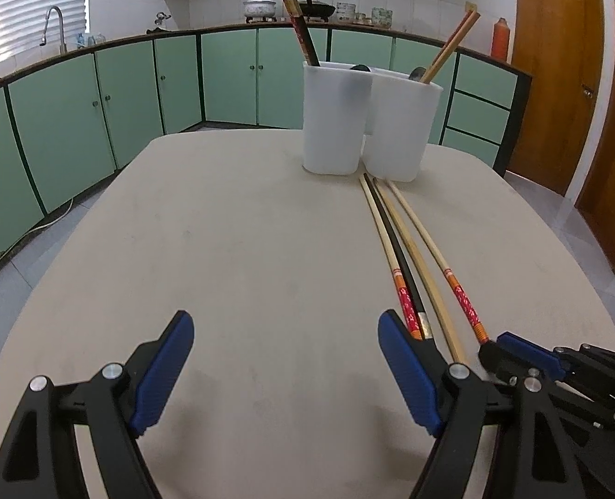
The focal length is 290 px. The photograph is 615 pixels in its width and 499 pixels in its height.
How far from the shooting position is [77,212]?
1.041 metres

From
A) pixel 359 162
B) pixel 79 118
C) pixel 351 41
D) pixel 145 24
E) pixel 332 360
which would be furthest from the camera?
pixel 145 24

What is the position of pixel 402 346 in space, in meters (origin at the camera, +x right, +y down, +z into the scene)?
(0.033, 0.033, 0.090)

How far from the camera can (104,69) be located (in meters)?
0.918

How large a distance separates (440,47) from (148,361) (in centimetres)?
170.0

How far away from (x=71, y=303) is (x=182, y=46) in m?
1.946

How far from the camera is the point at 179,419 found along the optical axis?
0.114 meters

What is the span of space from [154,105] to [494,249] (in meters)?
1.798

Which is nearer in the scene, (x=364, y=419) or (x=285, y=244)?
(x=364, y=419)

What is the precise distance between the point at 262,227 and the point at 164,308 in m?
0.105

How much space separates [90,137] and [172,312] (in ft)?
4.645

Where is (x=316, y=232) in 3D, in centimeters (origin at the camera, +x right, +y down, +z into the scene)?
(0.8, -1.4, 23.4)

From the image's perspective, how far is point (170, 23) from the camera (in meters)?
1.590

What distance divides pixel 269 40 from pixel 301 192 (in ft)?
5.435

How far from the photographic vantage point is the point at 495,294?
19.1 cm

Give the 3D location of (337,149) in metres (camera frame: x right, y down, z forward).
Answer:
(0.033, -0.106, 0.291)

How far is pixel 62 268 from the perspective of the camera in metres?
0.175

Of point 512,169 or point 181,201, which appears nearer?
point 181,201

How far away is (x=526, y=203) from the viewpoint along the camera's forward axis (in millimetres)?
322

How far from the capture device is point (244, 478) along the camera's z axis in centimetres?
9.6

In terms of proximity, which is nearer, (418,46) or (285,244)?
(285,244)

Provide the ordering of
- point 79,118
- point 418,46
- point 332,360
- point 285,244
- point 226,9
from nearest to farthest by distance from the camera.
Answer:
point 332,360 → point 285,244 → point 79,118 → point 418,46 → point 226,9

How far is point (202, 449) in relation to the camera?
10.4cm
